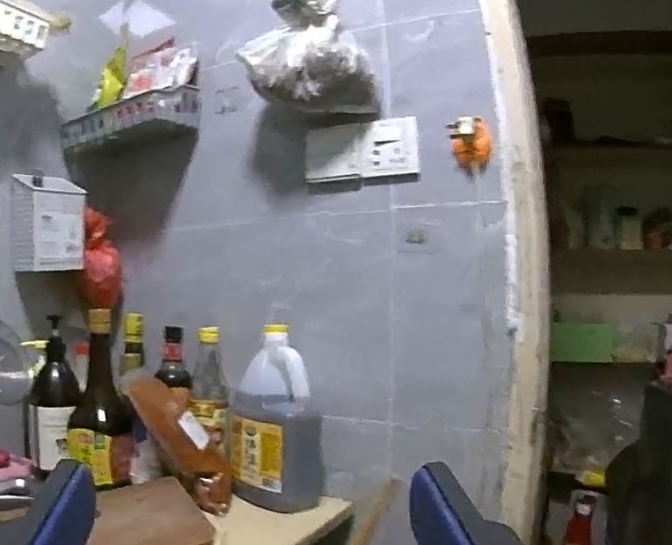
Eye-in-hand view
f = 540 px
**Figure out whether the surface at x=84, y=490 or the surface at x=339, y=239 is nearer the camera.**
Closer: the surface at x=84, y=490

**What distance is there between the surface at x=339, y=239 and the surface at x=626, y=519?**
Straight line: 48.6 inches.

**The surface at x=366, y=456 closer than 47 inches to the lens? Answer yes or no.**
Yes

**I want the depth gap: how far behind the surface at x=118, y=154 is the surface at x=640, y=83?**
Looks like 31.2 inches.

**need distance the surface at x=620, y=368 to the surface at x=640, y=83**
Around 42.0 inches.

**please estimate depth for the surface at x=626, y=519**
It's 50.6 inches away.

